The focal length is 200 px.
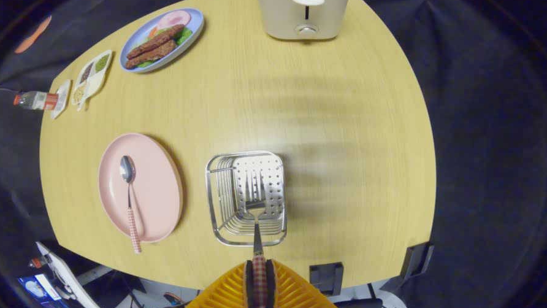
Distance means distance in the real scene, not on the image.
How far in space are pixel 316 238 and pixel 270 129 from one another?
20.4 centimetres

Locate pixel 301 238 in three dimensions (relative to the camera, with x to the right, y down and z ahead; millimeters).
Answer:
(45, 147, 276)

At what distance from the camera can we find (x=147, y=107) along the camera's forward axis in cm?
30.1

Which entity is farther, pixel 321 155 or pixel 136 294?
pixel 136 294

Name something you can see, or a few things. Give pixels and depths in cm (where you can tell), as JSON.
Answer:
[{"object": "fork", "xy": [256, 222]}, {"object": "white toaster", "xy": [300, 3]}, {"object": "holder", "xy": [247, 197], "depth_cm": 27.1}, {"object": "blue plate", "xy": [192, 34]}, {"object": "bottle", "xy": [36, 100]}, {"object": "table", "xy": [344, 135], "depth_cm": 28.5}]

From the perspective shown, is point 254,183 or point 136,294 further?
point 136,294

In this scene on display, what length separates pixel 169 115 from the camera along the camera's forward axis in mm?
298

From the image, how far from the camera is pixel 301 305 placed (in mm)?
68

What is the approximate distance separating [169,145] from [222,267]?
0.259m

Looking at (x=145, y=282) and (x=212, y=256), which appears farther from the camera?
(x=145, y=282)

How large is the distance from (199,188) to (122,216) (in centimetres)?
18.6

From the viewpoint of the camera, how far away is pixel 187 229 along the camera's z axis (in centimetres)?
28.6

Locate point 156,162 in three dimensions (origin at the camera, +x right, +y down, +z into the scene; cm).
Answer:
(-19.3, 1.2, 28.6)

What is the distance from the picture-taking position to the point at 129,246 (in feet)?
0.937

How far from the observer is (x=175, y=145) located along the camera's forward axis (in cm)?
29.5

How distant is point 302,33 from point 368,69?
0.133 meters

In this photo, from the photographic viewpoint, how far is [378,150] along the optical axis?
281 millimetres

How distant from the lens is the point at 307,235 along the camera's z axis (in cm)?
27.6
